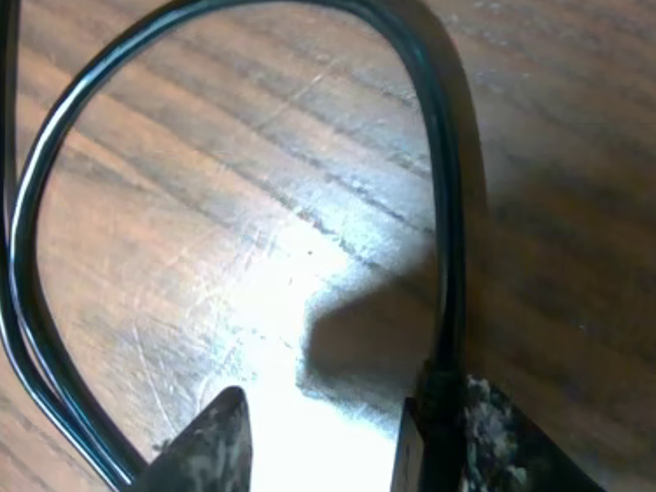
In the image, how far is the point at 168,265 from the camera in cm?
11.9

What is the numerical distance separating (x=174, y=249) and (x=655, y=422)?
9.2 centimetres

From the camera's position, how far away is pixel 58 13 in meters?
0.12

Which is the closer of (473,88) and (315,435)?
(473,88)

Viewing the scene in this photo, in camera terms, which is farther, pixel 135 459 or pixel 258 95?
pixel 135 459

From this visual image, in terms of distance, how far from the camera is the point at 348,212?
10.1 centimetres

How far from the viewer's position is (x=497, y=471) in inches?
2.71

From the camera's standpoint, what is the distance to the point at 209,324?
118mm

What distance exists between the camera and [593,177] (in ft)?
0.28

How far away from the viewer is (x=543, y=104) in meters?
0.09

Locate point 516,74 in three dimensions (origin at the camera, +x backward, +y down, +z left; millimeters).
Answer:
(-87, -27, -29)

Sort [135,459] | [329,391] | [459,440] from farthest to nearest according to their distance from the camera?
[135,459]
[329,391]
[459,440]

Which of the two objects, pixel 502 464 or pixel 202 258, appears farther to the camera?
pixel 202 258

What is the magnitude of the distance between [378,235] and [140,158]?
0.05m

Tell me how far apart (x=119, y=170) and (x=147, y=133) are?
0.036ft

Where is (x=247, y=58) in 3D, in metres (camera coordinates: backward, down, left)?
(-0.103, -0.034, 0.015)

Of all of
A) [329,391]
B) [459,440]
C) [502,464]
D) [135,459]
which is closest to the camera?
[502,464]

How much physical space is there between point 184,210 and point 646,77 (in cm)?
8.4

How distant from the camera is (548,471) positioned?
0.212ft

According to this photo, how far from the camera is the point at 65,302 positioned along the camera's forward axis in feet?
0.43

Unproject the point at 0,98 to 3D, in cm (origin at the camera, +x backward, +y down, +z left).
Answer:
(-12.7, -3.3, 7.3)

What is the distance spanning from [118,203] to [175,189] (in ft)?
0.05
